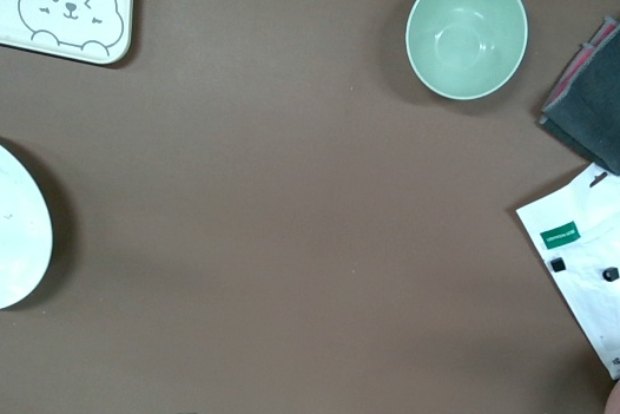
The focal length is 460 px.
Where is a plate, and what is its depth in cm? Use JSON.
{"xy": [19, 228], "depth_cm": 55.5}
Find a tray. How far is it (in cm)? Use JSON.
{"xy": [70, 18], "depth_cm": 49.9}
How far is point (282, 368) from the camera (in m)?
0.602
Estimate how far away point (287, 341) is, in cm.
59.2
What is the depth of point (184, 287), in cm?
57.9
